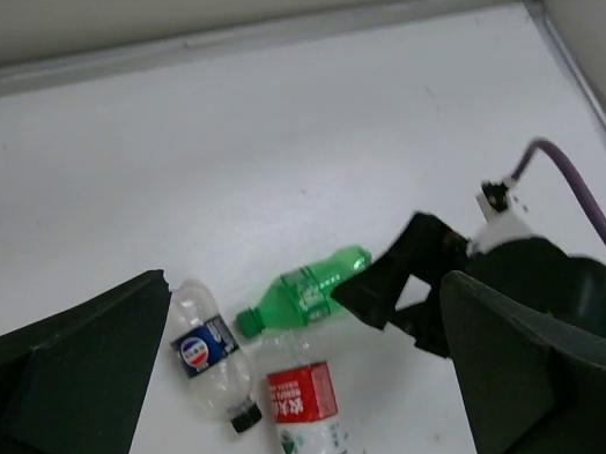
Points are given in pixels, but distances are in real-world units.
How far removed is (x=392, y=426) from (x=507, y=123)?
1.524ft

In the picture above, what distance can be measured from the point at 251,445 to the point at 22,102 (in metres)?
0.45

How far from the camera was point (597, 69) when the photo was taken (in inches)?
29.91

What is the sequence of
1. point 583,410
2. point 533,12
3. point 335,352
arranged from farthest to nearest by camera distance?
1. point 533,12
2. point 335,352
3. point 583,410

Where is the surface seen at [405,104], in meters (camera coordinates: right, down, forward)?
(0.145, -0.173, 0.634)

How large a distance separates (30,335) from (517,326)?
0.10 metres

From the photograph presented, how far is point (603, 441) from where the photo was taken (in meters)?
0.06

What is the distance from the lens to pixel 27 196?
1.601 feet

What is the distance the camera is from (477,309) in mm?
114

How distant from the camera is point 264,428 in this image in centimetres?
47.0

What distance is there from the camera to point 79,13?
520mm

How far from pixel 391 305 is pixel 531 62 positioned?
1.874 ft

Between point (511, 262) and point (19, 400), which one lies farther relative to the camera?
point (511, 262)

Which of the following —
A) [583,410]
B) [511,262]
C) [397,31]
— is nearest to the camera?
[583,410]

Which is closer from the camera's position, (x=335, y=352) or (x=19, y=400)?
(x=19, y=400)

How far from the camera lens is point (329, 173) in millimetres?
575

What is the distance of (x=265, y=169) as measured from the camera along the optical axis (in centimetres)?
55.7

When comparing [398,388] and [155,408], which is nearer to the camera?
[155,408]

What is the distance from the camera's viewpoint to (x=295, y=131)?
58.2 centimetres

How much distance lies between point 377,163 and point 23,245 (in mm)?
417

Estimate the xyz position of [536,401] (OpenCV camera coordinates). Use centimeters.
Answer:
(4.4, 3.3, 8.2)

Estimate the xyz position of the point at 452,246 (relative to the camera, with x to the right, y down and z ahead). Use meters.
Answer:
(0.120, 0.016, 0.357)

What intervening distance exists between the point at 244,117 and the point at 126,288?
1.544 feet
